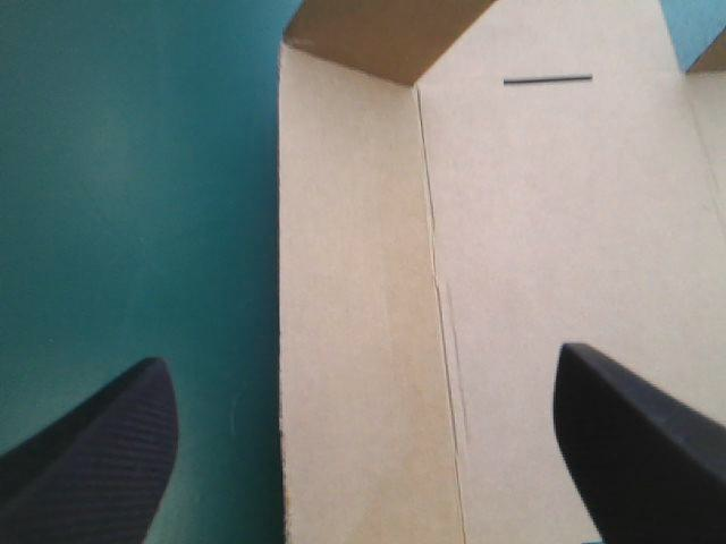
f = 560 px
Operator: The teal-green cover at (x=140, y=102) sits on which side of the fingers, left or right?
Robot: Left.
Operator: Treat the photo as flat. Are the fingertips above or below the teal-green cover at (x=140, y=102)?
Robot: Below.
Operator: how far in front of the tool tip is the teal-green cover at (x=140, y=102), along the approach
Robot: About 27.7 centimetres.
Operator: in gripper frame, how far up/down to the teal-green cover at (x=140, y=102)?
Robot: 2.8 centimetres up.
